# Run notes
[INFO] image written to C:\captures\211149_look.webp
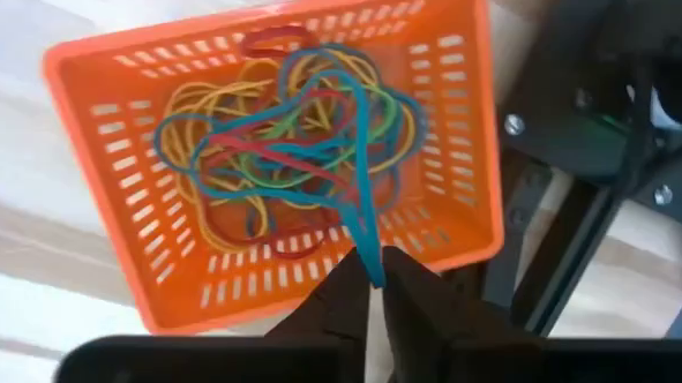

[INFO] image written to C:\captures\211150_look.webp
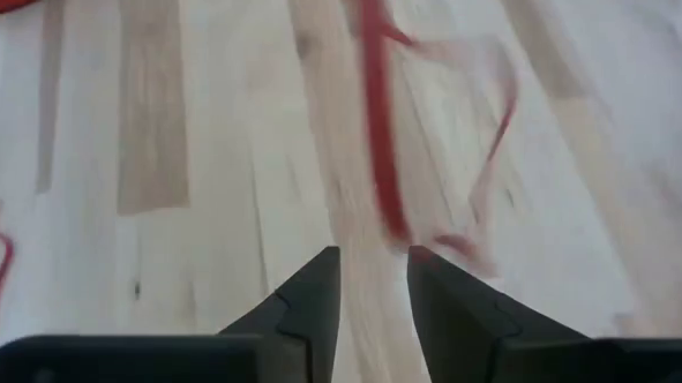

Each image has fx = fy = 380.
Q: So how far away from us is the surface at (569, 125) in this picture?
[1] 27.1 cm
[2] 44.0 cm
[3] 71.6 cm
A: 1
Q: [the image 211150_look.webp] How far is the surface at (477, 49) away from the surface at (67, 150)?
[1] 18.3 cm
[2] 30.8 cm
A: 2
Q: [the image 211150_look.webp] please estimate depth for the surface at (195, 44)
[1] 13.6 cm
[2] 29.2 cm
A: 2
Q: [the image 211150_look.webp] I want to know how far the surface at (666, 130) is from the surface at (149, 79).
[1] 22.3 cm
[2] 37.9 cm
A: 2
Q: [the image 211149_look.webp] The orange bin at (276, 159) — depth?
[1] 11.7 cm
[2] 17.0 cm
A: 2
